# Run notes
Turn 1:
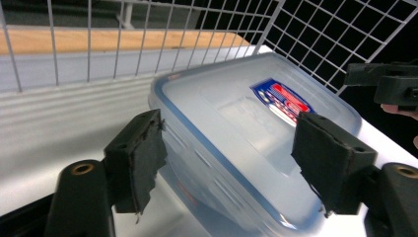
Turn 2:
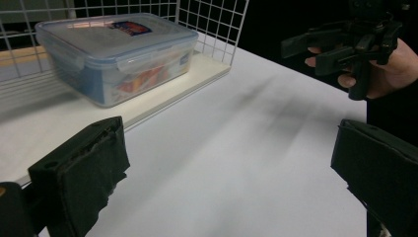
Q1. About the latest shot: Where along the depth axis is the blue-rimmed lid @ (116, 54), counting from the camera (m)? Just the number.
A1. 0.234

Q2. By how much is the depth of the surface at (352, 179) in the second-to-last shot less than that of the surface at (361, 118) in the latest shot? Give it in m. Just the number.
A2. 0.343

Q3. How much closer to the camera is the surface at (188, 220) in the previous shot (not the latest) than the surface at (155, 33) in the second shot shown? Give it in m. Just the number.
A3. 0.139

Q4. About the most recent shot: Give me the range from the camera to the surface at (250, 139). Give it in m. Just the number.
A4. 0.296

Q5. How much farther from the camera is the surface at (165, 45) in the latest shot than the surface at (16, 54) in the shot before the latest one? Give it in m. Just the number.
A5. 0.073

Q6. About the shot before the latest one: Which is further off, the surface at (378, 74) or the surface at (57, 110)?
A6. surface at (378, 74)

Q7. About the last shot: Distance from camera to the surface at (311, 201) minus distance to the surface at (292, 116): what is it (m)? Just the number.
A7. -0.134

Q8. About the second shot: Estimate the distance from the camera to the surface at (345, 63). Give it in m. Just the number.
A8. 0.238

